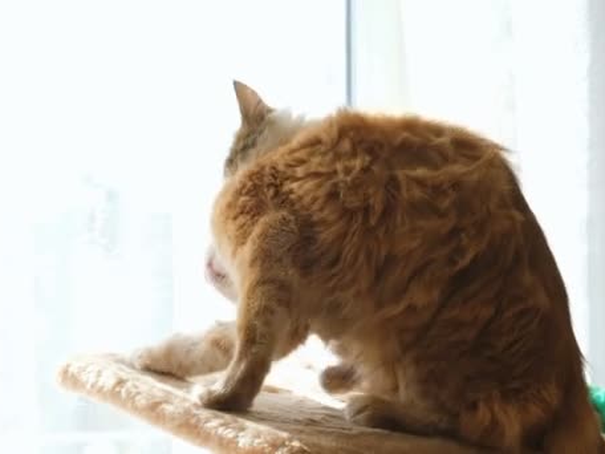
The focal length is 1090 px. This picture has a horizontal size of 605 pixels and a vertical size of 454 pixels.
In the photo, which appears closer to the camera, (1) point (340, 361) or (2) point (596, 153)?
(1) point (340, 361)

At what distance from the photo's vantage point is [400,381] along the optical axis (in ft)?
3.79

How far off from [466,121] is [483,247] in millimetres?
656

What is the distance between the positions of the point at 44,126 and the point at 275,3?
452 millimetres

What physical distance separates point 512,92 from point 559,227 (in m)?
0.23

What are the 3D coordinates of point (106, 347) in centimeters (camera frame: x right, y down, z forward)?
(-28, 17, 157)

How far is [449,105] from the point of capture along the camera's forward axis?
5.75 ft

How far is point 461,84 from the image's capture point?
175 cm

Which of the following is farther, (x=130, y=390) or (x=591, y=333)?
(x=591, y=333)

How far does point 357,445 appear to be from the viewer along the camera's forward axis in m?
1.06

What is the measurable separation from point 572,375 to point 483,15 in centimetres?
79

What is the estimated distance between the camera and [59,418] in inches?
60.8

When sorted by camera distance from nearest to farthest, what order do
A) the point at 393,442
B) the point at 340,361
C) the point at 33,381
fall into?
the point at 393,442 < the point at 340,361 < the point at 33,381

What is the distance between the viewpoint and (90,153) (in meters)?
1.57

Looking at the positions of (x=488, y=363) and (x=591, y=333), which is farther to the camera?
(x=591, y=333)

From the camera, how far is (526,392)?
3.65 ft

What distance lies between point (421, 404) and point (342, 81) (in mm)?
853

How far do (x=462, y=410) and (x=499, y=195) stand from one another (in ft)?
0.76

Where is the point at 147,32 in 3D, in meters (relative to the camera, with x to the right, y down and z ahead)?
(-0.23, -0.29, 1.61)

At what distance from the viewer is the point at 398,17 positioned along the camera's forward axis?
71.2 inches

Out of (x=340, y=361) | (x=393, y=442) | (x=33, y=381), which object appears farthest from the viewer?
(x=33, y=381)

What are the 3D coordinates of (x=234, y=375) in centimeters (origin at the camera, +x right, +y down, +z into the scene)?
(-7, 15, 110)

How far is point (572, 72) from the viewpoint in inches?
67.4
